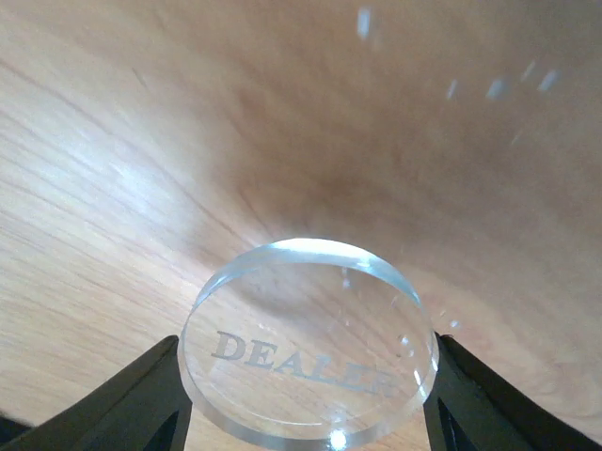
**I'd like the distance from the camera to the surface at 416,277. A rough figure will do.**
I'd say 13cm.

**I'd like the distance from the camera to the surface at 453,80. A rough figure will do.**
I'd say 10cm.

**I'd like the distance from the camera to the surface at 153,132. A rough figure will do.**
I'd say 11cm.

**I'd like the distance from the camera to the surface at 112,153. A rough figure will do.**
I'd say 11cm.

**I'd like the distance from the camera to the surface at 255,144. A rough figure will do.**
I'd say 11cm.

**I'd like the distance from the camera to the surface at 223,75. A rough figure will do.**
I'd say 10cm.

